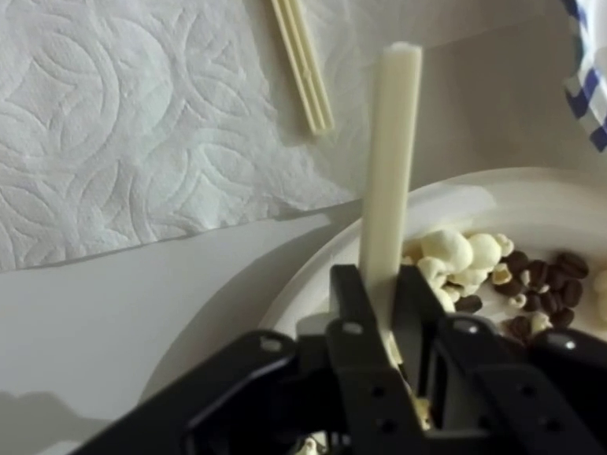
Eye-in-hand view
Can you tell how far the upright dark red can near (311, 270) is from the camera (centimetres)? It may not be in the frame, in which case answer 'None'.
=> None
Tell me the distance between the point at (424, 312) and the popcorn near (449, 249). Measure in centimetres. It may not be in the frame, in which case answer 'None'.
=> 6.9
